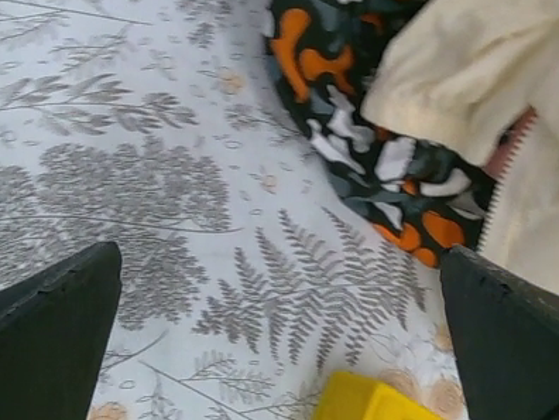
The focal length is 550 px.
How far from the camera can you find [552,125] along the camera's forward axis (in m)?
0.25

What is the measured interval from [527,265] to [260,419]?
0.17 m

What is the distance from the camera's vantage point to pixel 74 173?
0.30 meters

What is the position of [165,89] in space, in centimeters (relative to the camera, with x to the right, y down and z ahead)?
(-6.7, -7.1, 32.3)

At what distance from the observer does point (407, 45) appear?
0.29 metres

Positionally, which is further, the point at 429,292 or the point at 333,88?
the point at 429,292

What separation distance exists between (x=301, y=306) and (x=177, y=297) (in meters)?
0.08

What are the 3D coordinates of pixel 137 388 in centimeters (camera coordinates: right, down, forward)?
(-7.5, 9.4, 29.6)

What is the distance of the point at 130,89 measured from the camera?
1.034ft

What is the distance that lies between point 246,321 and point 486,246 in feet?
0.46

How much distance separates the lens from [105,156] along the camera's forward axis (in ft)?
1.00

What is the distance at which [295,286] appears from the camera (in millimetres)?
337

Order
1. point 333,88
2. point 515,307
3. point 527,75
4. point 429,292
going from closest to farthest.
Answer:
point 515,307, point 527,75, point 333,88, point 429,292

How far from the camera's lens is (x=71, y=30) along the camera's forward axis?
0.31 m

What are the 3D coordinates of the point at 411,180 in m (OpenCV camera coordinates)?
(0.078, -0.018, 0.325)

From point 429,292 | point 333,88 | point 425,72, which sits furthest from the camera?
point 429,292

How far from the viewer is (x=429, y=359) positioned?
0.36 meters

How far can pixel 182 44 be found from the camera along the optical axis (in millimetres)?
331

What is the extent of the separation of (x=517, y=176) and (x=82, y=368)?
0.22 meters

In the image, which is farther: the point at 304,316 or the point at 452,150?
the point at 304,316

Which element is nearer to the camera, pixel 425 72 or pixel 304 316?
pixel 425 72

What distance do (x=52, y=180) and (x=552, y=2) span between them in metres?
0.27

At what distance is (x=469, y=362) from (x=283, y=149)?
235 millimetres
